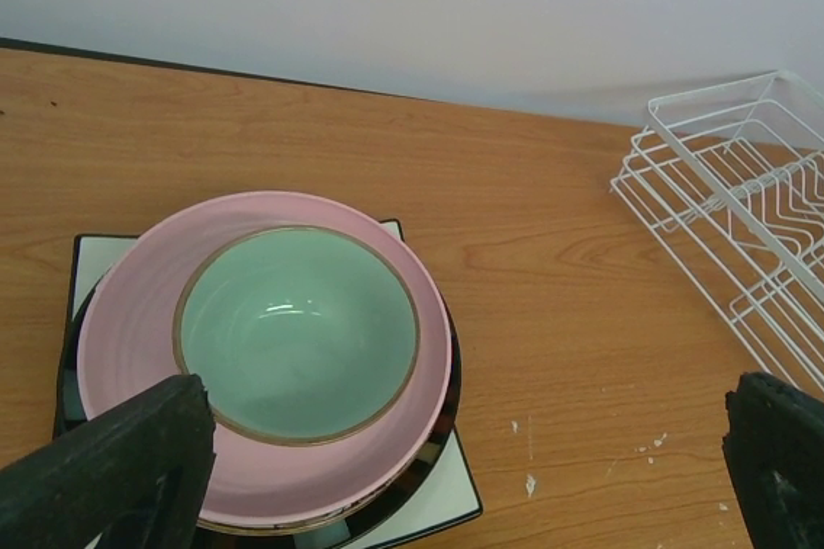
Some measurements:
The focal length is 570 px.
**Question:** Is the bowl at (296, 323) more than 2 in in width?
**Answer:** Yes

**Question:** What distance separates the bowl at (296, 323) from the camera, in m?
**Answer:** 0.324

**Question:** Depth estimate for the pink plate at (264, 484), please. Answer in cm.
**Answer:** 28.4

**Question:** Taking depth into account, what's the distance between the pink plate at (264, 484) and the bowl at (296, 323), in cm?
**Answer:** 8.4

